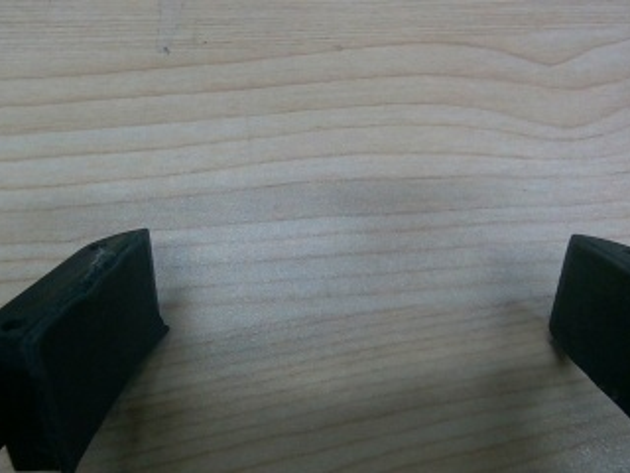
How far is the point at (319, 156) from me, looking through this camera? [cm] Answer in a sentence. In this image, the depth of the point at (319, 156) is roughly 11.8 cm.
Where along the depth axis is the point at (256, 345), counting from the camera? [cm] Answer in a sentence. The point at (256, 345) is at a depth of 9.6 cm.
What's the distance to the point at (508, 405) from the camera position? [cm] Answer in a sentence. The point at (508, 405) sits 9.1 cm from the camera.
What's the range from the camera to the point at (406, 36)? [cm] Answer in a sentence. The distance from the camera to the point at (406, 36) comes out to 13.9 cm.
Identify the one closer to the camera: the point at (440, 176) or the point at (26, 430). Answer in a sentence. Looking at the point at (440, 176) and the point at (26, 430), the camera sits closer to the point at (26, 430).
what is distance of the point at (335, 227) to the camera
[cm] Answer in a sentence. The point at (335, 227) has a depth from the camera of 10.9 cm.
